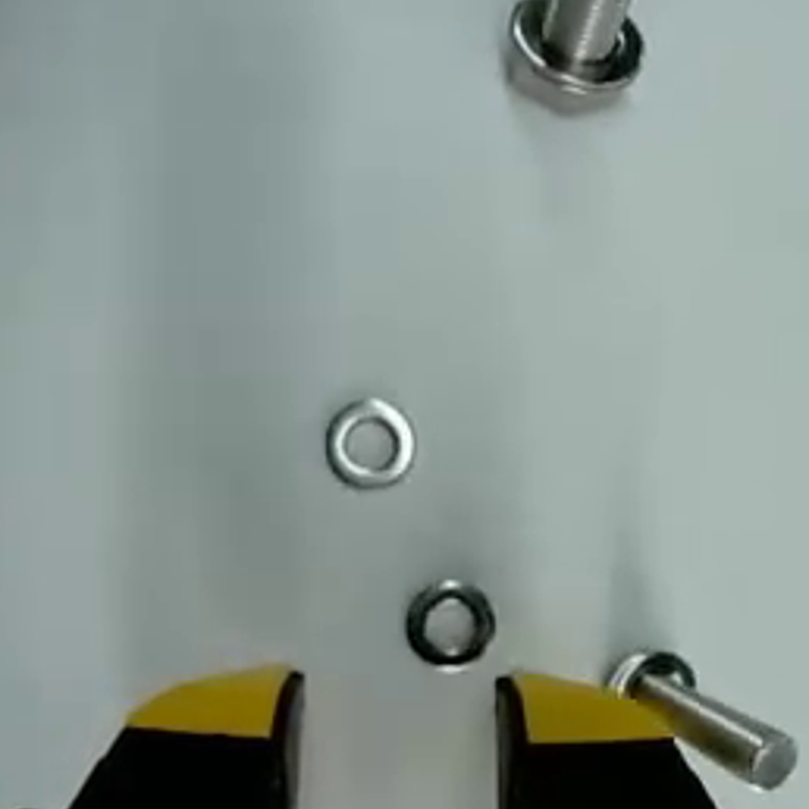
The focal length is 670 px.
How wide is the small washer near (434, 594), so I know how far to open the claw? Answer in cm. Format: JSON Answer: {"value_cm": 1.9}
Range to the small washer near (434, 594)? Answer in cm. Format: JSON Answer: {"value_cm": 13.7}
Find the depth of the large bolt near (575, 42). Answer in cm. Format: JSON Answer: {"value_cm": 14.3}
